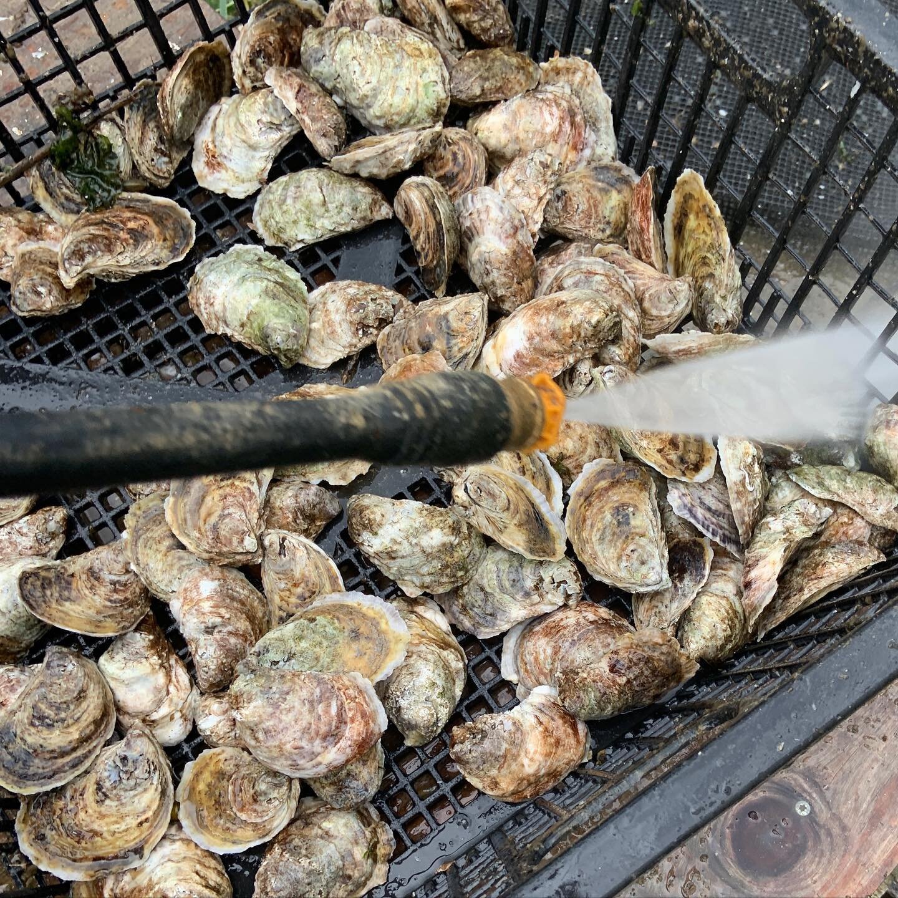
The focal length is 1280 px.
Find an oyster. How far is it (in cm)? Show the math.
Location: (702, 253)
Edge pixels: (683, 174), (726, 332)
Size in the image = √((726 - 683)² + (332 - 174)²) = 164 px
Physical size ≈ 8.0 cm
Distance from the camera = focal length · physical size / size in the image = 1280 · 8.0 / 164 = 62.4 cm
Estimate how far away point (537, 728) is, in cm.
55.8
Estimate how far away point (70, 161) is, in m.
0.65
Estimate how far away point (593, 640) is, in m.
0.57
